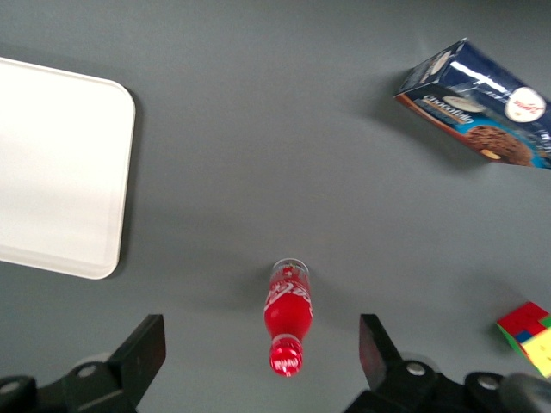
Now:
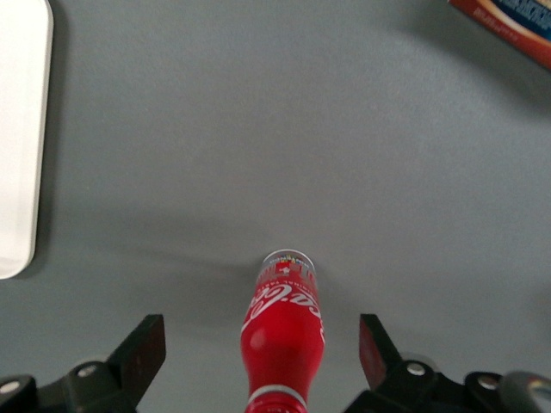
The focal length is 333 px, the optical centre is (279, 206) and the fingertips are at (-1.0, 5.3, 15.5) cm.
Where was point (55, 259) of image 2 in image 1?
[133, 256]
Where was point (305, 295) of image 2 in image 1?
[301, 289]
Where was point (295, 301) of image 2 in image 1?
[295, 293]
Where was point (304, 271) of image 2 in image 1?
[301, 273]
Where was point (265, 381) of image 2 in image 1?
[281, 333]
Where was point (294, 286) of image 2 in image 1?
[295, 284]
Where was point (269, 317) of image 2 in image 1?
[281, 302]
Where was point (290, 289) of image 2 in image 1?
[292, 286]
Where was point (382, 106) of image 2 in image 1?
[352, 163]
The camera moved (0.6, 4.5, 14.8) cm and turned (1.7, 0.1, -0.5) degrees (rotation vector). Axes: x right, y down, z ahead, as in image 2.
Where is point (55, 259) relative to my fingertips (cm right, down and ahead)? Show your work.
In image 1: (133, 256)
Lens distortion: small
Corrected for the turn = (133, 256) rotated by (-1.7, -0.1, 0.5) degrees = (131, 265)
Parallax in x = 131 − 55 = 76 px
Pixels from centre = 131 − 279 = -148 px
Depth = (focal length × move right − pixels from centre × move ahead) ÷ parallax = (333 × 0.6 − (-148) × 14.8) ÷ 76 = (199.8 − (-2190.4)) ÷ 76 = 2390.2 ÷ 76 = 31.4 cm
Right of the camera ≈ -21.4 cm
Down from the camera ≈ 5.0 cm
Offset = (right, down, depth) − fingertips = (-21.4, 5.0, 31.4) − (-1.0, 5.3, 15.5) = (-20.4, -0.3, 15.9) cm
Between the fingers? no
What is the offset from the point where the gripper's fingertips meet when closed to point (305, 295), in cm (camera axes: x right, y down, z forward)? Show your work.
In image 1: (301, 289)
Lens distortion: small
Corrected for the turn = (301, 289) rotated by (-1.7, -0.1, 0.5) degrees = (300, 300)
Parallax in x = 300 − 305 = -5 px, too small to triangulate
Depth ≈ 22.4 cm
Right of the camera = (x − centre x) × depth ÷ focal length = (305 − 279) × 22.4 ÷ 333 = 1.7 cm
Down from the camera = (y − centre y) × depth ÷ focal length = (295 − 206) × 22.4 ÷ 333 = 6.0 cm
Offset = (right, down, depth) − fingertips = (1.7, 6.0, 22.4) − (-1.0, 5.3, 15.5) = (2.7, 0.7, 6.9) cm
Between the fingers? no
